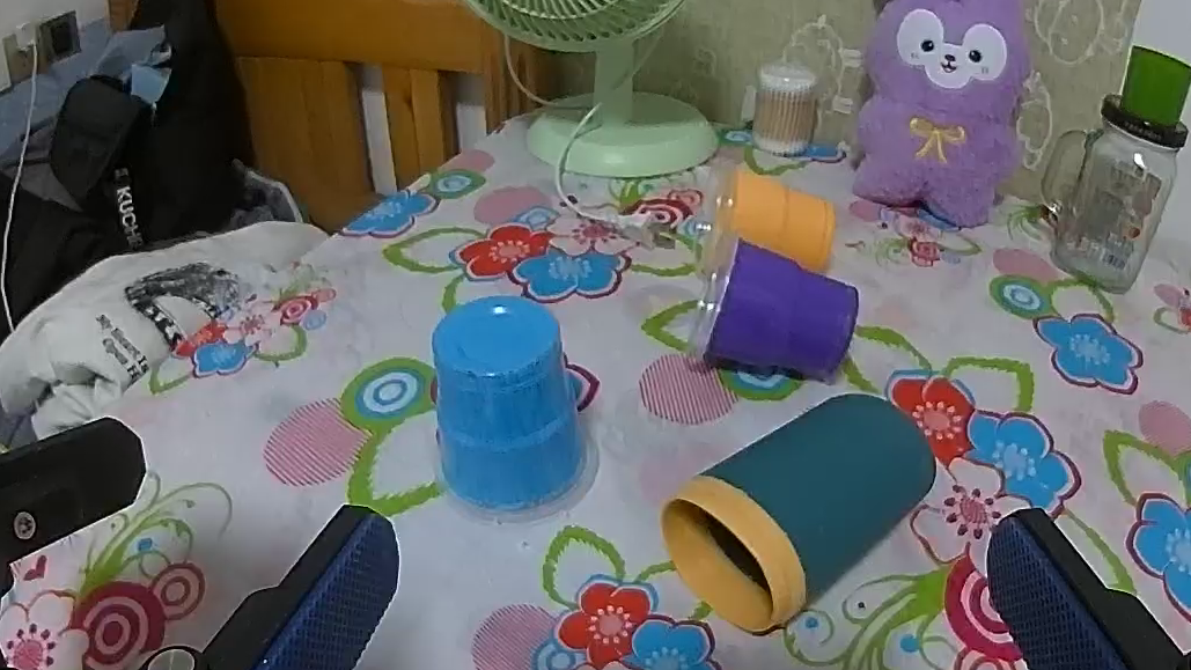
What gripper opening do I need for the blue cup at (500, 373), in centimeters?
5.7 cm
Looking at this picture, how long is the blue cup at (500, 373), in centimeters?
About 9.3 cm.
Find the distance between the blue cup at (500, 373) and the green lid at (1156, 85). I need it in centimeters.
The distance is about 47.1 cm.
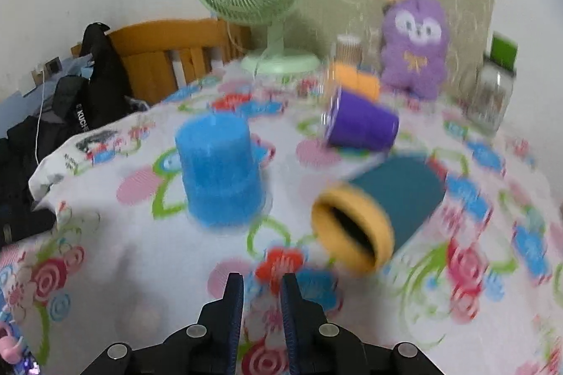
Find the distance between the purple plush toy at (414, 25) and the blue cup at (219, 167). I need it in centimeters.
The distance is about 46.0 cm.
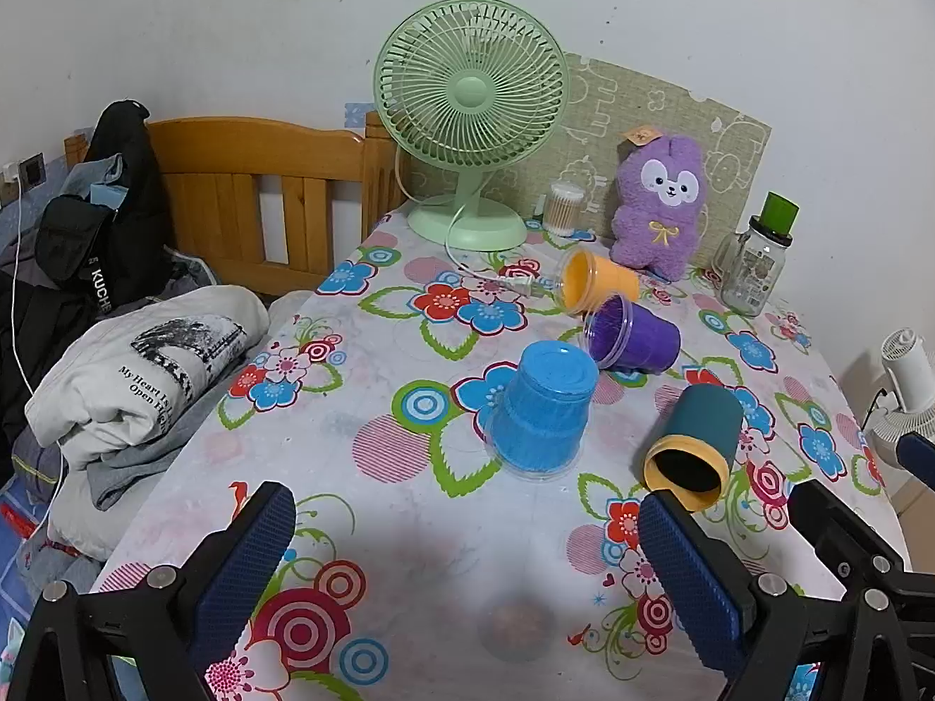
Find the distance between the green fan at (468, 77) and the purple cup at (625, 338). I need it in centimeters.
The distance is about 30.9 cm.
